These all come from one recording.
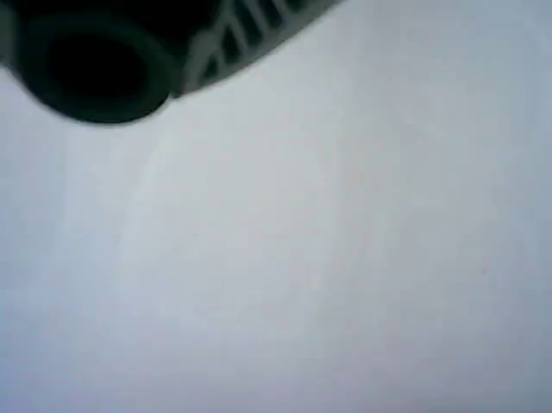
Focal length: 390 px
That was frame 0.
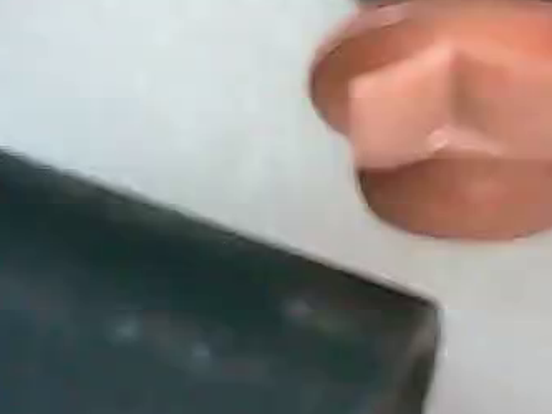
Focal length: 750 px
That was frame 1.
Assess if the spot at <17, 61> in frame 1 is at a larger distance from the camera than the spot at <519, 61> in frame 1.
Yes
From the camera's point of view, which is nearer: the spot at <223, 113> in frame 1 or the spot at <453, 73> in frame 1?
The closer one is the spot at <453, 73> in frame 1.
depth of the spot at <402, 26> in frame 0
About 22.4 cm.
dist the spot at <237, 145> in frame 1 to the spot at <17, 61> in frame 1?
Around 3.5 cm, point to point.
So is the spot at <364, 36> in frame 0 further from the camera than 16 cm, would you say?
Yes
